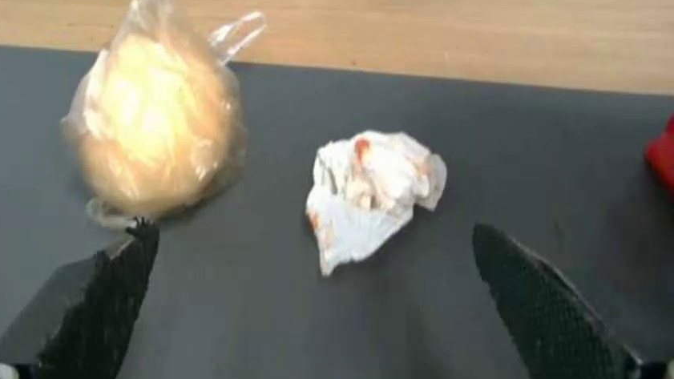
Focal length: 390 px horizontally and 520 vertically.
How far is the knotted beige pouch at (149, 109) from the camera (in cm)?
18.6
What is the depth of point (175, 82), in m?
0.182
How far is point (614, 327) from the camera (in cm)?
7.8
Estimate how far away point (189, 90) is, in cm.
18.5
